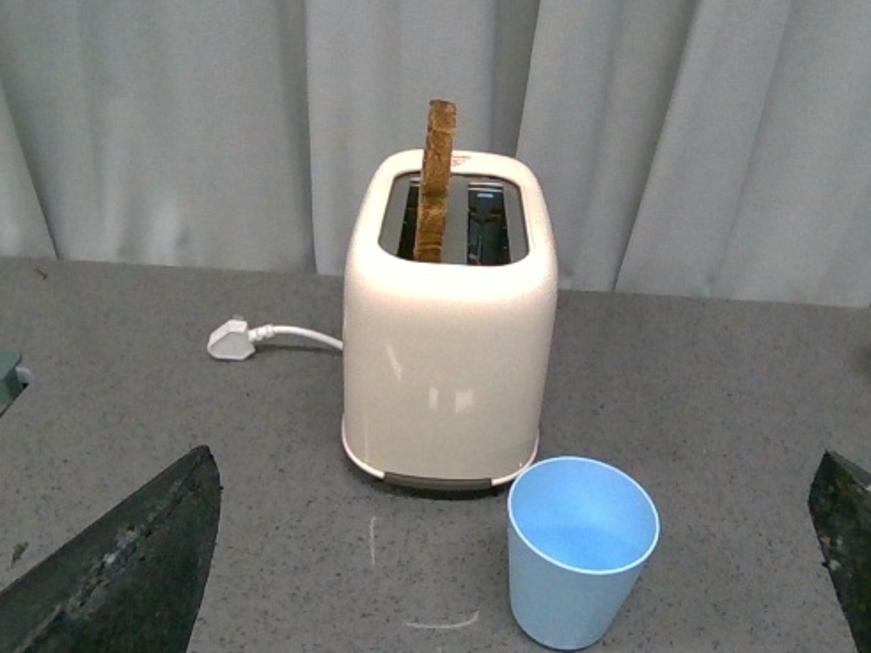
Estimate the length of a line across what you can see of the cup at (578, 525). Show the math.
Real size: about 10.1 cm
Edges: (525, 632), (609, 466)
Size in the image = sqrt((609 - 525)^2 + (632 - 466)^2) = 186 px
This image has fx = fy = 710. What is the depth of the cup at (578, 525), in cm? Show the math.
Distance = focal length * real size / size in the image = 710 * 10.1 / 186 = 38.6 cm
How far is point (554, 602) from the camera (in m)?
0.36
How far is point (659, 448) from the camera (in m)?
0.53
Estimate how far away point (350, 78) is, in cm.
61.8
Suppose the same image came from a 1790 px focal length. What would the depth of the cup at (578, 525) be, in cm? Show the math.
Distance = focal length * real size / size in the image = 1790 * 10.1 / 186 = 97.2 cm
